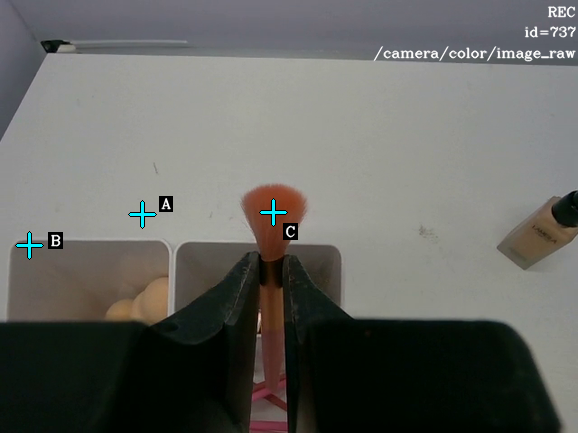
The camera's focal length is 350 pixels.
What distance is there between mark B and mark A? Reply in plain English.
roughly 160 mm
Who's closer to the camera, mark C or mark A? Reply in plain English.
Mark C sits closer.
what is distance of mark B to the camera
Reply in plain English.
That's 203 mm.
